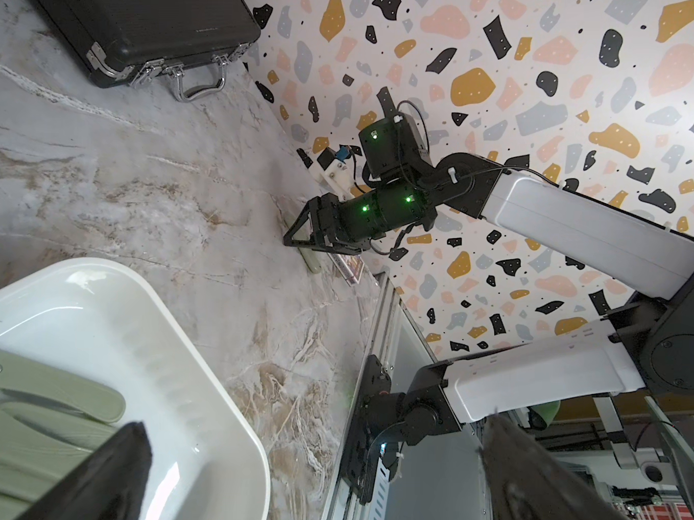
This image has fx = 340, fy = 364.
Prompt: How far left/right must the TCP travel to sit in line with the white tray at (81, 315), in centimetres?
Response: 18.9 cm left.

Prompt: Distance the end effector must still advance to draw level with the white tray, in centimetres?
Response: Roughly 15.9 cm.

